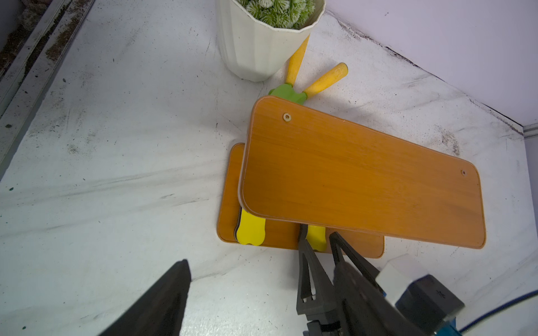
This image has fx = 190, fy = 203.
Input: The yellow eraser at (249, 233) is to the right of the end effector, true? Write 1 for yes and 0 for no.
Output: 0
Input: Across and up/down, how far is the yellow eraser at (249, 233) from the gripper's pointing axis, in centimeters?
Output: 2.0 centimeters to the left / 10.1 centimeters down.
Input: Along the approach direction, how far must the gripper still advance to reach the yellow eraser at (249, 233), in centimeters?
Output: ~12.4 centimeters.
